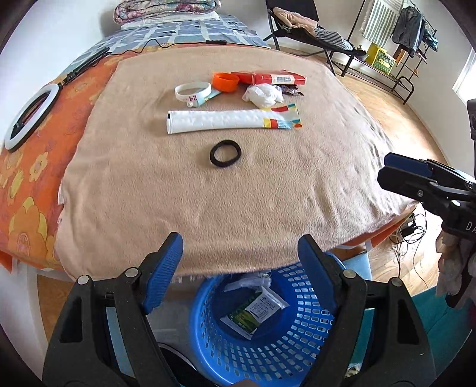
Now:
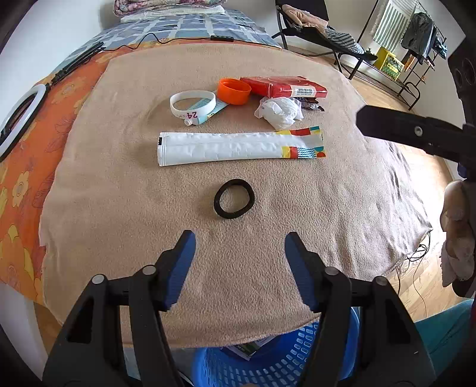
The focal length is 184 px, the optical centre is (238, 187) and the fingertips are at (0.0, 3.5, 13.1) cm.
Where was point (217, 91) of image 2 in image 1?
[212, 82]
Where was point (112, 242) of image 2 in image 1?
[127, 189]
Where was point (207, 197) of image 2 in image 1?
[204, 152]
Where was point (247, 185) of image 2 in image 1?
[235, 144]
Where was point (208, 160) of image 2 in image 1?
[205, 128]
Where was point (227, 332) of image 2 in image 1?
[220, 261]
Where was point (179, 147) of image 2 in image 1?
[183, 119]
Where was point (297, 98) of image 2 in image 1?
[278, 85]
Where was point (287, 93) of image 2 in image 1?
[268, 81]
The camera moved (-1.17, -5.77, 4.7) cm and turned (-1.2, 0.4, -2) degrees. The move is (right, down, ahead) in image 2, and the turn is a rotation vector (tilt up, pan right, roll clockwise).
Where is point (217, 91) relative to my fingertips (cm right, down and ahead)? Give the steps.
Same point in image 1: (212, 82)
Lens distortion: too large to triangulate
Depth by eye ≈ 22.9 cm
Right of the camera ≈ -2.9 cm
Down from the camera ≈ -13.4 cm
Offset = (right, down, depth) - fingertips = (-2.9, -13.4, 22.9) - (0.0, 3.5, 13.1) = (-2.9, -16.9, 9.8) cm
Between the fingers? no
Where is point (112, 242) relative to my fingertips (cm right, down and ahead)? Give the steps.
Same point in image 1: (127, 189)
Lens distortion: too large to triangulate
Depth by eye ≈ 13.5 cm
Right of the camera ≈ -11.7 cm
Down from the camera ≈ 5.1 cm
Offset = (right, down, depth) - fingertips = (-11.7, 5.1, 13.5) - (0.0, 3.5, 13.1) = (-11.7, 1.6, 0.4) cm
Between the fingers? no
